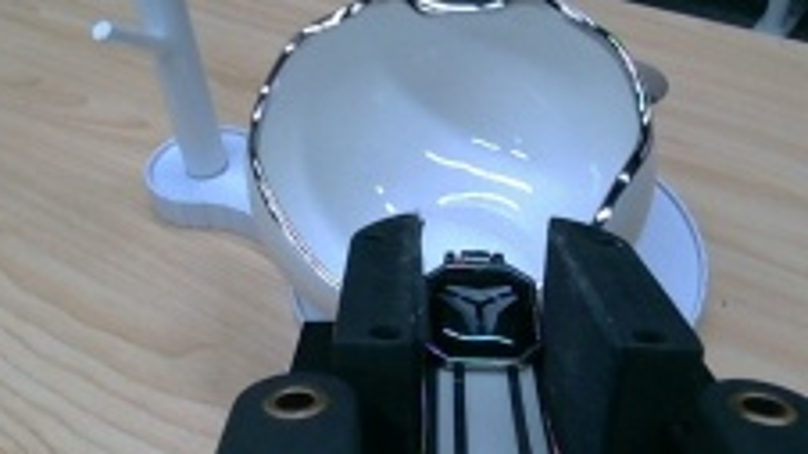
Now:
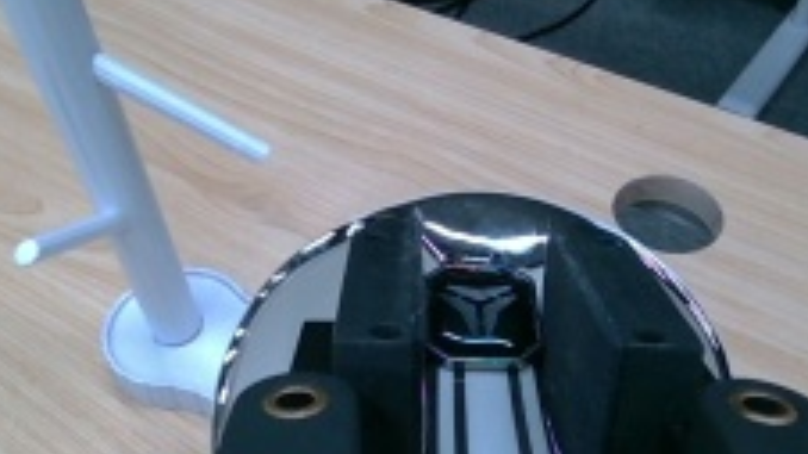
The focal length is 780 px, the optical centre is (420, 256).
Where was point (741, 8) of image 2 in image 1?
[716, 15]
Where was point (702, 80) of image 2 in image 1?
hidden
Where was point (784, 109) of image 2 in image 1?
hidden
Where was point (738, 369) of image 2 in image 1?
[678, 183]
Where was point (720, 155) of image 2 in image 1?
[665, 42]
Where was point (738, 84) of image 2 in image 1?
hidden
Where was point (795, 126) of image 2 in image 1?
hidden
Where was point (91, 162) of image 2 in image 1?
out of view
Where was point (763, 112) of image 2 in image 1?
hidden
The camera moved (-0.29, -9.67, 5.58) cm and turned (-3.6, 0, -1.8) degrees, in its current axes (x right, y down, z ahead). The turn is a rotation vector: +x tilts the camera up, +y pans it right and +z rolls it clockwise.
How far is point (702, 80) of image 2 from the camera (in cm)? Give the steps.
Match in image 1: hidden, so can't triangulate
Depth ≈ 146.6 cm
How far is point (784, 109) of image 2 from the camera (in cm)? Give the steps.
Match in image 1: hidden, so can't triangulate
Depth ≈ 141.9 cm
